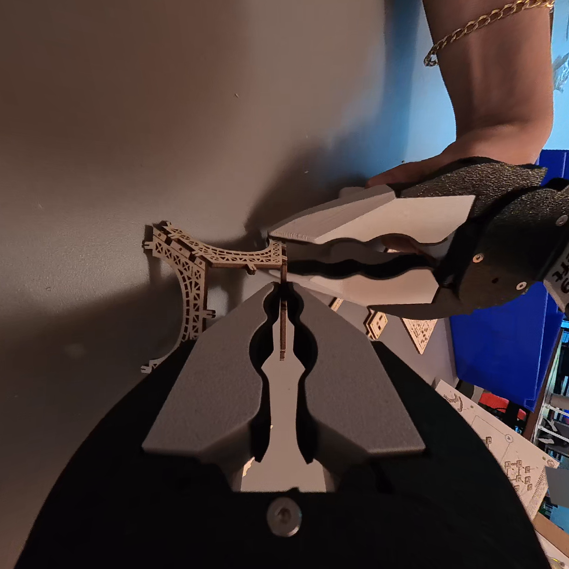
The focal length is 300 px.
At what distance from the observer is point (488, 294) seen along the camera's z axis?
0.581ft

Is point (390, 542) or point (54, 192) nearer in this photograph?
point (390, 542)

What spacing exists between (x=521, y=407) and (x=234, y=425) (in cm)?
247.0

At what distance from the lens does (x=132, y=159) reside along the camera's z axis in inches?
4.86

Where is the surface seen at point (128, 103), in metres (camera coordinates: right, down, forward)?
(-0.060, -0.068, 0.121)

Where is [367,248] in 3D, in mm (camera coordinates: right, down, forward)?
(54, -21, 193)

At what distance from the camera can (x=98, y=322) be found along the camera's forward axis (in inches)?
4.69

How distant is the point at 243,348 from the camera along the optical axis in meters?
0.09

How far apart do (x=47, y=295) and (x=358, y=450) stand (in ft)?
0.38

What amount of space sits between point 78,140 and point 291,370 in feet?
0.54

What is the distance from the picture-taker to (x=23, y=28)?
0.10m

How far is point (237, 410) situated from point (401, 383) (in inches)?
1.73

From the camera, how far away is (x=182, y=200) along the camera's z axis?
0.14 metres

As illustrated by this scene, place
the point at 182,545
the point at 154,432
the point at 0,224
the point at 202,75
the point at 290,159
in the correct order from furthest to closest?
the point at 290,159, the point at 202,75, the point at 0,224, the point at 154,432, the point at 182,545

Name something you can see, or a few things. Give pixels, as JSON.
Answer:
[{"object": "flat wooden panel", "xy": [282, 324]}]

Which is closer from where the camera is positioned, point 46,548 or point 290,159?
point 46,548

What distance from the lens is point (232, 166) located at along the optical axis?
155mm

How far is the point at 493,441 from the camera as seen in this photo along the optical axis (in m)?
0.36
